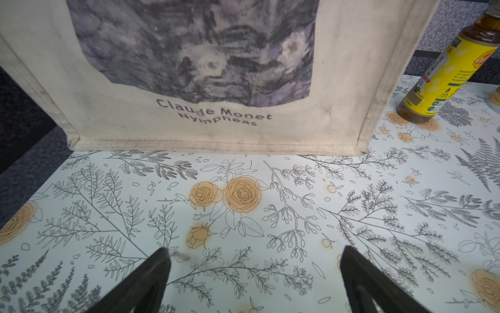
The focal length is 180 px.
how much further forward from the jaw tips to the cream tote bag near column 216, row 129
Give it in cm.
11.8 cm
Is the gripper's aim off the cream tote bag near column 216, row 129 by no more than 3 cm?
No
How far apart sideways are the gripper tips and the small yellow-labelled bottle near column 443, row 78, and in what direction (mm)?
Right: 232 mm
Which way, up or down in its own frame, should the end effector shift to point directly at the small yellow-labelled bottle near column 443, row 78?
Up
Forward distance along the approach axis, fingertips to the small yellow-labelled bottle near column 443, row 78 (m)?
0.168 m
